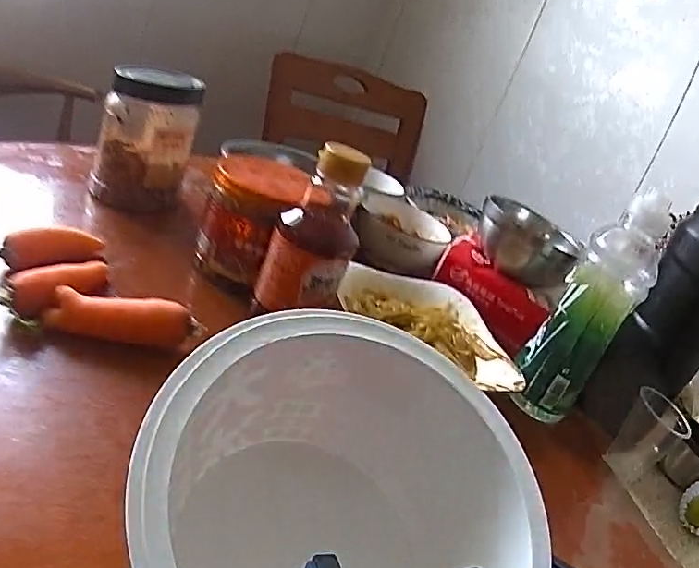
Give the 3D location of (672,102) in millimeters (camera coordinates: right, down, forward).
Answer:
(602, -369, 896)

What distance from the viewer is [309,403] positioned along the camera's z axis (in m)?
0.159

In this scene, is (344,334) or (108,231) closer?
(344,334)

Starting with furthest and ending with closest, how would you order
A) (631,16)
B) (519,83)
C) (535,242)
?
(519,83)
(631,16)
(535,242)

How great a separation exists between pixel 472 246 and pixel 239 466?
48.7 cm

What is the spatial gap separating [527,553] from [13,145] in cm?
71.7

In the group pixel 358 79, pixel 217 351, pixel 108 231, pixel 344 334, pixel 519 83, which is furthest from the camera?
pixel 358 79

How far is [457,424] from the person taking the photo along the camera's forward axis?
159 mm

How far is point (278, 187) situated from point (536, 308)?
277mm

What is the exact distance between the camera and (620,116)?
99.1cm

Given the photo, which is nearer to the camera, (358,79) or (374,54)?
(358,79)

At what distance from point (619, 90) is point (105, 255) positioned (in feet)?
3.234

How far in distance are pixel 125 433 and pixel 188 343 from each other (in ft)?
0.346

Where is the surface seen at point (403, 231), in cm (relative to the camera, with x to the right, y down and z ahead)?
(5.9, -5.8, 61.5)

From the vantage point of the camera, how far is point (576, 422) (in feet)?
1.768

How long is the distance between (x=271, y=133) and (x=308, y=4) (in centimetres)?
43.0

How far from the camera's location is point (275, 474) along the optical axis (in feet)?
0.506

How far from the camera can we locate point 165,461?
106 mm

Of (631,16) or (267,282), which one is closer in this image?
(267,282)

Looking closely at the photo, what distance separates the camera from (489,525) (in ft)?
0.484

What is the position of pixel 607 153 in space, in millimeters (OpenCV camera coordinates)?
(508, -278, 1019)

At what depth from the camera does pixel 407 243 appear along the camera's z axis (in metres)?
0.609

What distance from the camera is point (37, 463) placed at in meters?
0.255
